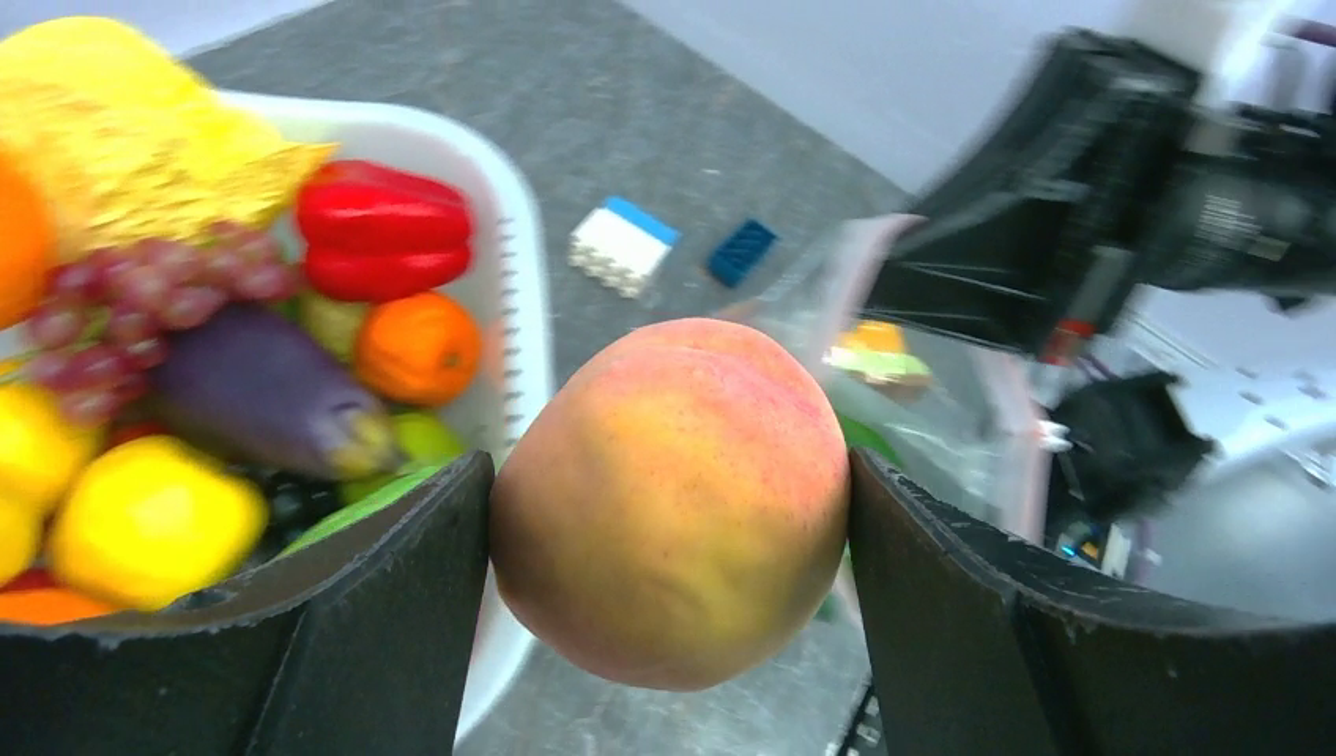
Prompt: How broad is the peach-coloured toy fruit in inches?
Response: 2.4

